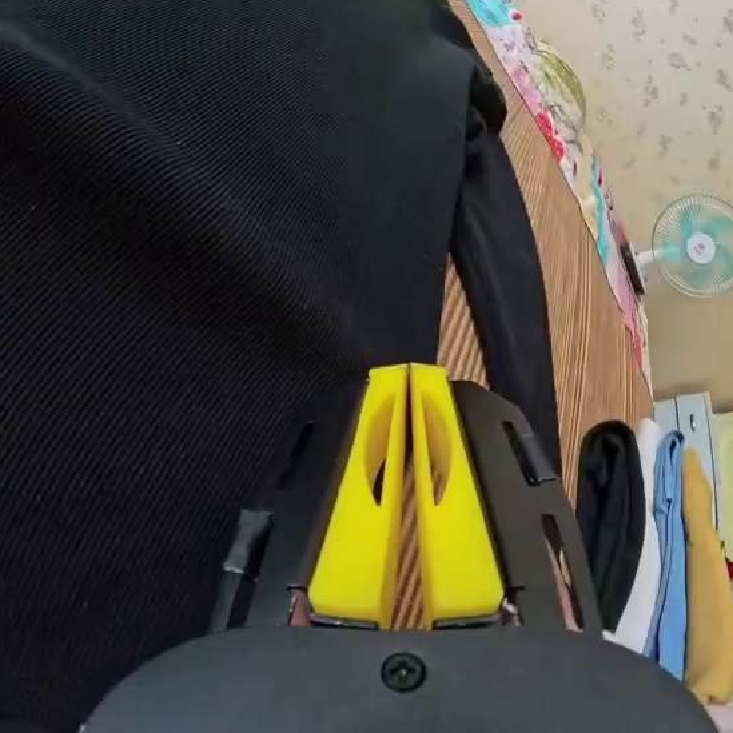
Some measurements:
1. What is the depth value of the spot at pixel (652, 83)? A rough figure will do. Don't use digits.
ninety-five centimetres
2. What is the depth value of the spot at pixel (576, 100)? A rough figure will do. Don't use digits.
ninety-nine centimetres
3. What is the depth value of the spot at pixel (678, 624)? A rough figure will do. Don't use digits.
twenty-nine centimetres
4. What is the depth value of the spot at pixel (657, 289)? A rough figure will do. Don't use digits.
one hundred thirty-nine centimetres
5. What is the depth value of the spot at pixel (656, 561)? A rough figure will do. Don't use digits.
thirty-six centimetres
